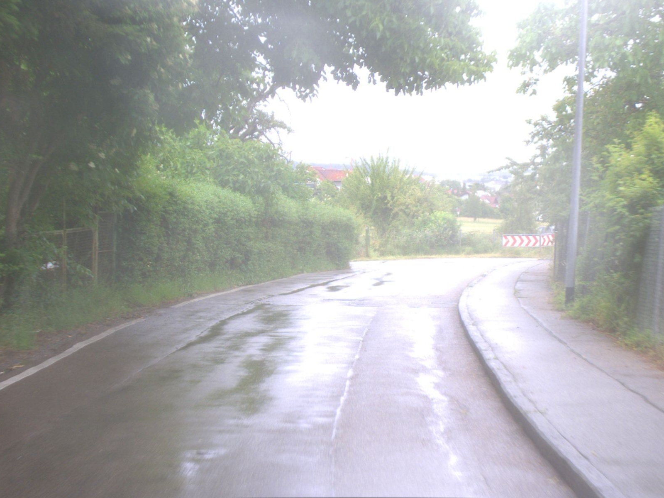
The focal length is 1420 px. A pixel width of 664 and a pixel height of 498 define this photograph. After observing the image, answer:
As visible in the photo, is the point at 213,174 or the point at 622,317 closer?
the point at 622,317

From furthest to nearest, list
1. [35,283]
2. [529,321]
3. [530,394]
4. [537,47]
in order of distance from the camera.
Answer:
1. [537,47]
2. [529,321]
3. [35,283]
4. [530,394]

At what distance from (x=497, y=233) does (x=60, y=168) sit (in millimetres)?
57255

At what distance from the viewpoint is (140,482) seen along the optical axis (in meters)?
8.30

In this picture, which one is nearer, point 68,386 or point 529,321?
point 68,386

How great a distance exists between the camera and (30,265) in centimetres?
1722

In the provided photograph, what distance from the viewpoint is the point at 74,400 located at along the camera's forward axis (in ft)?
39.0

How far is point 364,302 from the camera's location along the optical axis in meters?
24.9

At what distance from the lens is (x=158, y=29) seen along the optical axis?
15.3 metres

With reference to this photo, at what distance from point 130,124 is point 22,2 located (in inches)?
234

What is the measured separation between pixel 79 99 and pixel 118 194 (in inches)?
136

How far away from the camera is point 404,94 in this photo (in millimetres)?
20203

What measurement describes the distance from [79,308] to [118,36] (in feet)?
16.7

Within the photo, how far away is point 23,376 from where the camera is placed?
13.3 metres

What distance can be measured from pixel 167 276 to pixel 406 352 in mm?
8520

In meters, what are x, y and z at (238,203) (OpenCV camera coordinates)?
(-1.83, -0.89, 27.90)

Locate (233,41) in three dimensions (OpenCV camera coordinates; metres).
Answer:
(-1.40, -2.91, 20.10)

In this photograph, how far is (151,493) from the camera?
7975 millimetres

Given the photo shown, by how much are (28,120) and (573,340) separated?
21.6 ft

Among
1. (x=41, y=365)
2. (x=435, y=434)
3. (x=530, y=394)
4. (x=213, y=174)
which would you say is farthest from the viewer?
(x=213, y=174)

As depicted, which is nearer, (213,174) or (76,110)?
(76,110)

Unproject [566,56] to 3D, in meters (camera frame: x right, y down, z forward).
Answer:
(4.60, -3.75, 27.84)

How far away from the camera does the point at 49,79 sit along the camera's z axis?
17.1 meters
